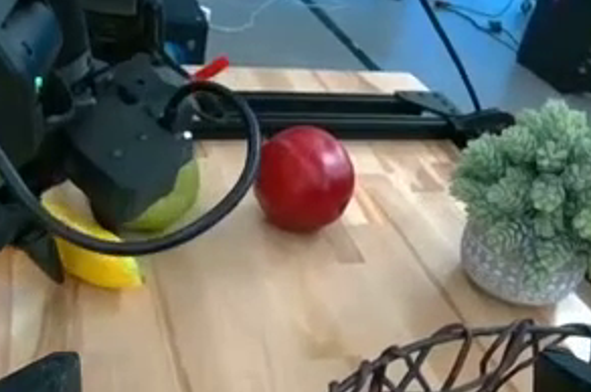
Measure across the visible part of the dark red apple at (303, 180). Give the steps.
Actual size ≈ 8.1 cm
Edge pixels: (303, 128), (303, 231)
Size in pixels = 231 - 128 = 103 px
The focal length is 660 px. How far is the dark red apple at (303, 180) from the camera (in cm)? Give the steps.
Distance from the camera = focal length · actual size / size in pixels = 660 · 8.1 / 103 = 51.9 cm
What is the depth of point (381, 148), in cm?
68.4
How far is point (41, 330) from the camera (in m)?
0.416
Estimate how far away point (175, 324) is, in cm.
43.6
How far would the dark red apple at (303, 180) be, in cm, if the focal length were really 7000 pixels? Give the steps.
Distance from the camera = focal length · actual size / size in pixels = 7000 · 8.1 / 103 = 550.5 cm
